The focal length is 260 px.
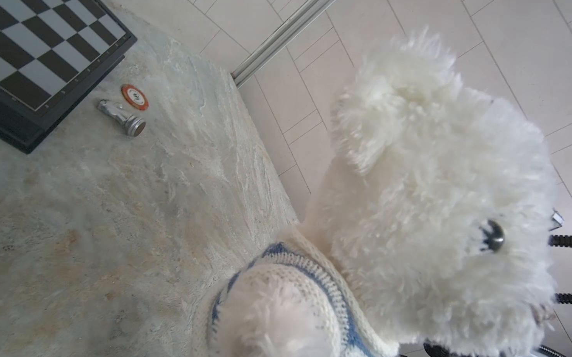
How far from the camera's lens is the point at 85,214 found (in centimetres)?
26.0

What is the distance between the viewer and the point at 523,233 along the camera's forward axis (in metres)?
0.105

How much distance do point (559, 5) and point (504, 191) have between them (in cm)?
74.4

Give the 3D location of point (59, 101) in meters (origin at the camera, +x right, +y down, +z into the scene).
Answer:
(-0.223, -0.069, 0.260)

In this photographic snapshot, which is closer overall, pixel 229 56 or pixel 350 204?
pixel 350 204

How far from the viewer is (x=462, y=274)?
10.8 cm

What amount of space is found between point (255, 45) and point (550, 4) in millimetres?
664

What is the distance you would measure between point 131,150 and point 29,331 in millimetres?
224

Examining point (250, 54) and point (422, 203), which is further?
point (250, 54)

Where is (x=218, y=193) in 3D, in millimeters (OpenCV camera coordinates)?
(-124, 29, 471)

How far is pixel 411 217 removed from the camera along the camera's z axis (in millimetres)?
112

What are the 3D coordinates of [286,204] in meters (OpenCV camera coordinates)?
(-0.001, 0.073, 0.703)

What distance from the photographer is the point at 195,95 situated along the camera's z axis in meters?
0.575

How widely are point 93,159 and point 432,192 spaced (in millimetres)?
343

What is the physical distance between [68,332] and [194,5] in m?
0.624

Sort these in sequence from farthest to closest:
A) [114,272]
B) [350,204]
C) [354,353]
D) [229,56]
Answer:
[229,56] → [114,272] → [350,204] → [354,353]

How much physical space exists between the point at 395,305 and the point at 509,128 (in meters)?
0.084

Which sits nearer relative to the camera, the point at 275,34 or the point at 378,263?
the point at 378,263

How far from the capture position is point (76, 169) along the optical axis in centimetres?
27.7

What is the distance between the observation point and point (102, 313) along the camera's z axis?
0.225m

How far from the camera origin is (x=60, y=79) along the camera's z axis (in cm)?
27.5

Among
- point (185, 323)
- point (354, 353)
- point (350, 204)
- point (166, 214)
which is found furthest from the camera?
point (166, 214)

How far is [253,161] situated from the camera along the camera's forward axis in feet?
2.147
